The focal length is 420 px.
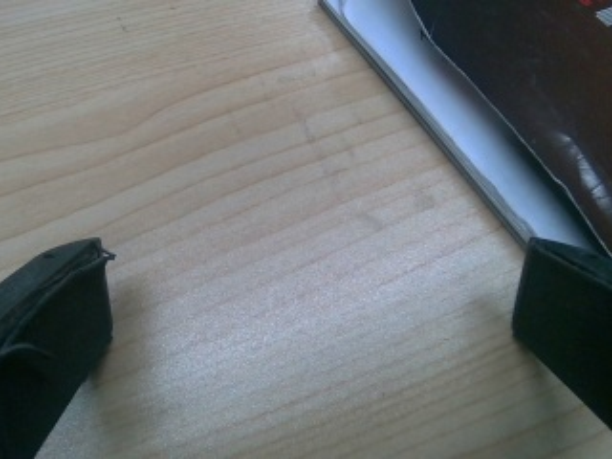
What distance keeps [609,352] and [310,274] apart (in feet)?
0.197

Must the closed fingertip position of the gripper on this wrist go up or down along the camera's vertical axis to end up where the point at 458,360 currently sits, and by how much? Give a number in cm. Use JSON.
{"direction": "down", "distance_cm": 2.3}

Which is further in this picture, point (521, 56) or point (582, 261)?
point (521, 56)

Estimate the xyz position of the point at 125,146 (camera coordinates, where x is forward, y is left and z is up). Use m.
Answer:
(0.119, 0.054, 0.025)

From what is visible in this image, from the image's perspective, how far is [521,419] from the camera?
97mm

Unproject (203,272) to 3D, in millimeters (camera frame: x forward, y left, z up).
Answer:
(105, 26, -11)

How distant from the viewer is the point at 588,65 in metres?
0.133

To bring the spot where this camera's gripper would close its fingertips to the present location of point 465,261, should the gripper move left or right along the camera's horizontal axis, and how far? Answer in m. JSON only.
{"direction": "right", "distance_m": 0.042}

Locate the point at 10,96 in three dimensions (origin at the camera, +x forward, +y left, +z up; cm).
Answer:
(12.4, 9.5, 4.3)

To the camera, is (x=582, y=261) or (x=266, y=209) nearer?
(x=582, y=261)

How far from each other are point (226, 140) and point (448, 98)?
0.228 feet

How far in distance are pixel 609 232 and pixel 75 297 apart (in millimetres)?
127

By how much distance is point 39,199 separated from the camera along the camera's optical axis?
0.360 ft

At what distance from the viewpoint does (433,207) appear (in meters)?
0.119

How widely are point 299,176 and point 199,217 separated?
3.0 centimetres

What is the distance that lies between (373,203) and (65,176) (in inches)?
3.47

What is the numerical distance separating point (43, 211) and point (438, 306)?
0.108m

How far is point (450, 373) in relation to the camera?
0.327ft

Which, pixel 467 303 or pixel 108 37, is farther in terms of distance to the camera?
pixel 108 37

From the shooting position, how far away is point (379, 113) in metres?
0.131

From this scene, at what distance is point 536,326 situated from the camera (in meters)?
0.086

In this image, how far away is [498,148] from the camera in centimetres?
12.6

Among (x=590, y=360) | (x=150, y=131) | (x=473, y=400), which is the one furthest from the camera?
(x=150, y=131)

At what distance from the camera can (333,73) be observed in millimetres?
137

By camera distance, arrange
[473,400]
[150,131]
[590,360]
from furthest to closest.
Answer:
[150,131] > [473,400] > [590,360]

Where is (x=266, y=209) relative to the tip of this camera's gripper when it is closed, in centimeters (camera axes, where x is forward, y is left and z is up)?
(0.0, 1.0, 1.3)

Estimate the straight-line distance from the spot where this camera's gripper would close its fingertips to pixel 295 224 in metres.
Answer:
0.009
